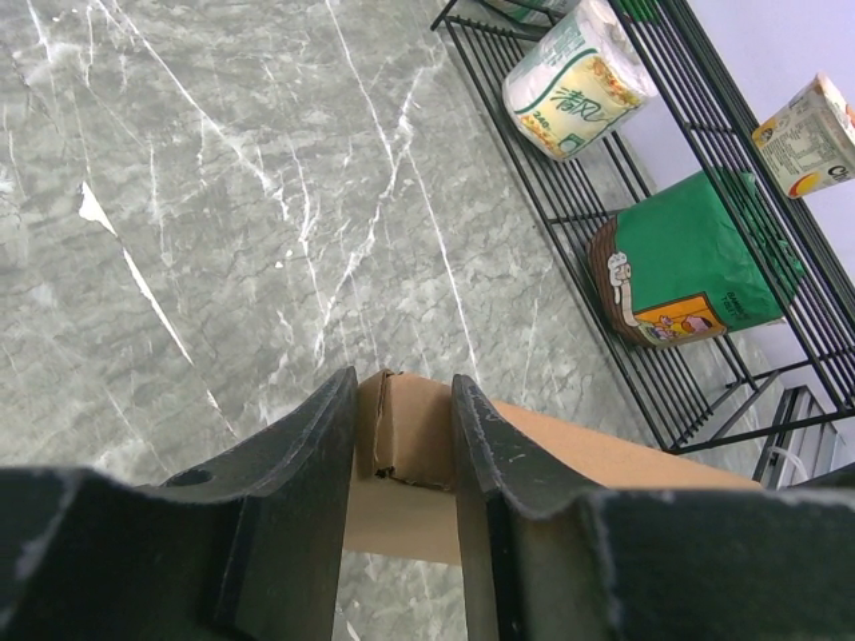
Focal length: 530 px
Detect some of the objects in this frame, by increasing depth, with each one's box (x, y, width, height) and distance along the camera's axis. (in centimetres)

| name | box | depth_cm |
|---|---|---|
| black wire rack | [432, 0, 423, 454] | 37.2 |
| green bag | [589, 170, 215, 176] | 38.3 |
| white paper cup | [752, 72, 103, 127] | 38.3 |
| white plastic food package | [502, 0, 155, 160] | 41.3 |

